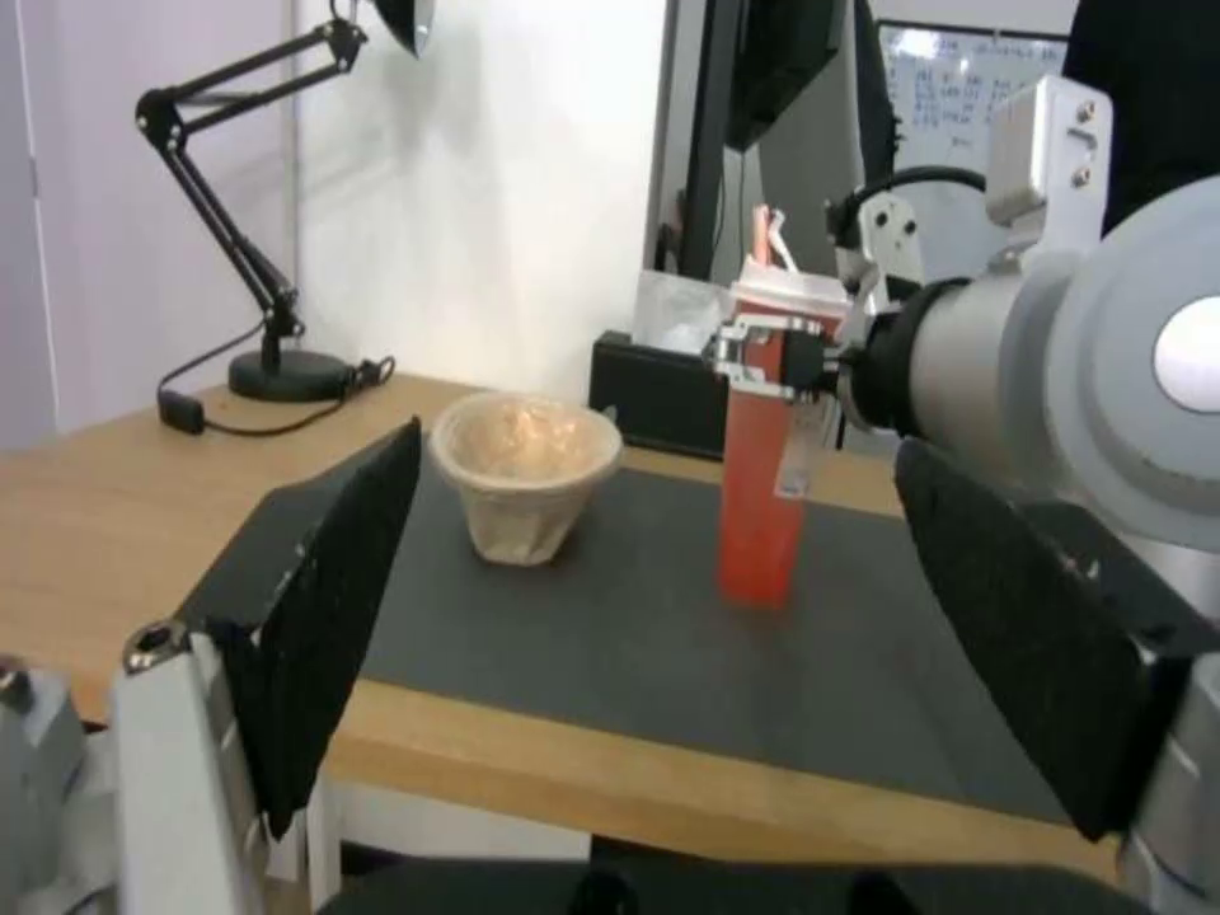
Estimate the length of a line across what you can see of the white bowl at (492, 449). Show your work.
Physical size ≈ 13.3 cm
Edge pixels: (442, 414), (580, 512)
Size in pixels = √((580 - 442)² + (512 - 414)²) = 169 px
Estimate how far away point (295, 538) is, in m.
0.09
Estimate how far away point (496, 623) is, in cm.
40.4
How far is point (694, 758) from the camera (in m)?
0.32
